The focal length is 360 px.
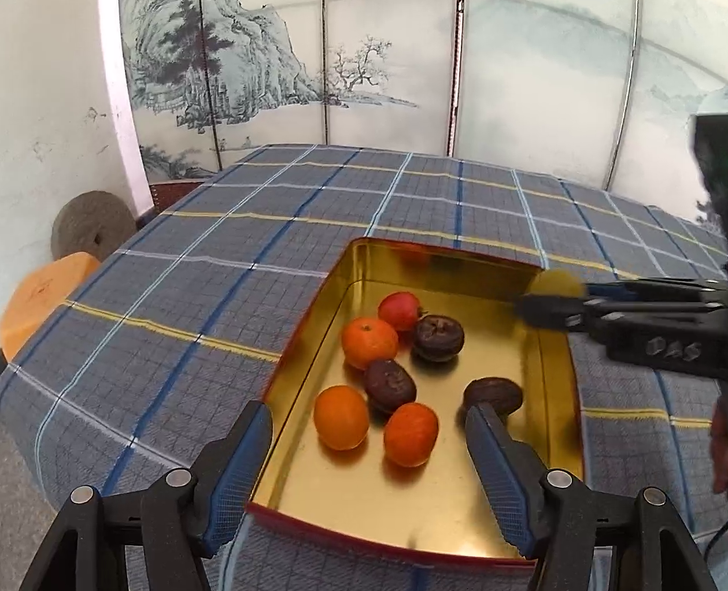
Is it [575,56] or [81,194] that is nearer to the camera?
[575,56]

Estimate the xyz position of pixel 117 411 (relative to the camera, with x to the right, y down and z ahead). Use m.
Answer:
(-0.193, 0.087, 0.217)

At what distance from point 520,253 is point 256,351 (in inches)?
11.97

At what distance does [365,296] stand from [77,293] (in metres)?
0.35

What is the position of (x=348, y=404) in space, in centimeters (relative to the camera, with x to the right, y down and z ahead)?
(-0.9, 6.3, 19.8)

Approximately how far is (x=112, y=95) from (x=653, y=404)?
6.657ft

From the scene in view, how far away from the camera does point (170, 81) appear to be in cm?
113.8

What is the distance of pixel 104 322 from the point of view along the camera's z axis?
29.4cm

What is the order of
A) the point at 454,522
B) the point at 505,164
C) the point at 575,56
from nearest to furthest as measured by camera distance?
the point at 454,522
the point at 575,56
the point at 505,164

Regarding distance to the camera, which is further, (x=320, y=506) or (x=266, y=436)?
(x=320, y=506)

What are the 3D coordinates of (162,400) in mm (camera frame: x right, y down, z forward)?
(-153, 77, 230)

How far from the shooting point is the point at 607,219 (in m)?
0.49

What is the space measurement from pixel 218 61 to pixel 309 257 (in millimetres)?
1221

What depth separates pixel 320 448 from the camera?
207mm

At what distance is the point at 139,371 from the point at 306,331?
0.16 meters

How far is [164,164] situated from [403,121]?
1.16 m

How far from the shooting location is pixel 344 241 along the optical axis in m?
0.40

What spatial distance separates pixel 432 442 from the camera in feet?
0.60

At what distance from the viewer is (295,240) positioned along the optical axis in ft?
1.32

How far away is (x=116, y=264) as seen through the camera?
1.236 ft

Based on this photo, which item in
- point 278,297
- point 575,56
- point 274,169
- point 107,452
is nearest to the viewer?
point 107,452

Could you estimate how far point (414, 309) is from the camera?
273mm

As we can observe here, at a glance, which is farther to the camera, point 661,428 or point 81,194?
point 81,194
